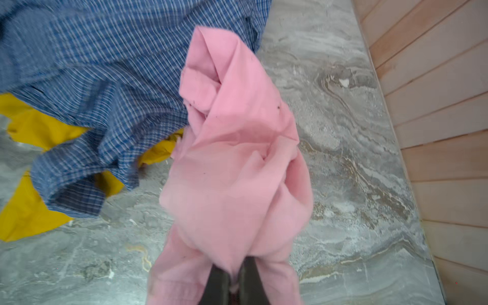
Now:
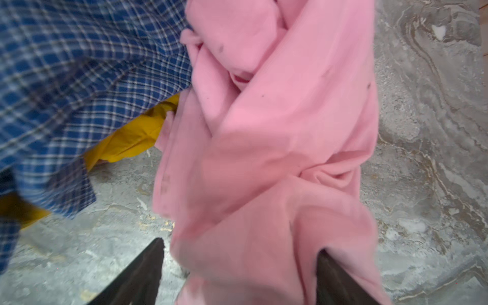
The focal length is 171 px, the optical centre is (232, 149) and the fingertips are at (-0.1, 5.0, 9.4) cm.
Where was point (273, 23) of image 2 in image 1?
[213, 89]
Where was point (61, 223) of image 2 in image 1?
[117, 202]
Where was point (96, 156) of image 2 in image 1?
[142, 160]
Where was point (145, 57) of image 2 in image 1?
[168, 112]
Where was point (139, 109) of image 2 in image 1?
[165, 134]
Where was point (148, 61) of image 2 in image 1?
[169, 114]
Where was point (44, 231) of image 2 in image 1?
[108, 207]
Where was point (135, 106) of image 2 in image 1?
[164, 133]
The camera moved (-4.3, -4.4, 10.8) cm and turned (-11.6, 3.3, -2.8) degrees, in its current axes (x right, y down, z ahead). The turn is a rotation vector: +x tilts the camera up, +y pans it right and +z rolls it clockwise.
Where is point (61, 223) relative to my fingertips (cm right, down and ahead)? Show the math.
Same point in image 1: (117, 202)
Lens distortion: small
With the camera's turn undone = (117, 202) rotated by (11.6, -3.3, 2.8) degrees = (105, 161)
Disparity in y = 161 - 223 = -62 px
Pixels from centre = 161 - 149 = 12 px
Depth = (focal length * move down - pixels from centre * move ahead) / disparity = (171 * (-4.4) - 12 * 10.8) / (-62) = (-752.4 - 129.6) / (-62) = -882 / (-62) = 14.2 cm
Right of the camera ~ -14.3 cm
Down from the camera ~ 5.8 cm
Offset = (right, down, depth) - fingertips = (-14.3, 5.8, 14.2) - (-0.1, 5.0, 9.4) = (-14.2, 0.8, 4.8) cm
Is that point where the fingertips would close? no
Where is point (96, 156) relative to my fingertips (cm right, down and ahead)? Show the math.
Same point in image 1: (142, 160)
Lens distortion: small
With the camera's turn undone = (142, 160) rotated by (11.6, -3.3, 2.8) degrees = (128, 120)
Disparity in y = 120 - 156 = -36 px
Pixels from centre = 120 - 149 = -29 px
Depth = (focal length * move down - pixels from centre * move ahead) / disparity = (171 * (-4.4) - (-29) * 10.8) / (-36) = (-752.4 - (-313.2)) / (-36) = -439.2 / (-36) = 12.2 cm
Right of the camera = (x - centre x) * depth / focal length = (96 - 232) * 12.2 / 171 = -9.7 cm
Down from the camera = (y - centre y) * depth / focal length = (156 - 149) * 12.2 / 171 = 0.5 cm
Offset = (right, down, depth) - fingertips = (-9.7, 0.5, 12.2) - (-0.1, 5.0, 9.4) = (-9.6, -4.5, 2.8) cm
Is that point where the fingertips would close? no
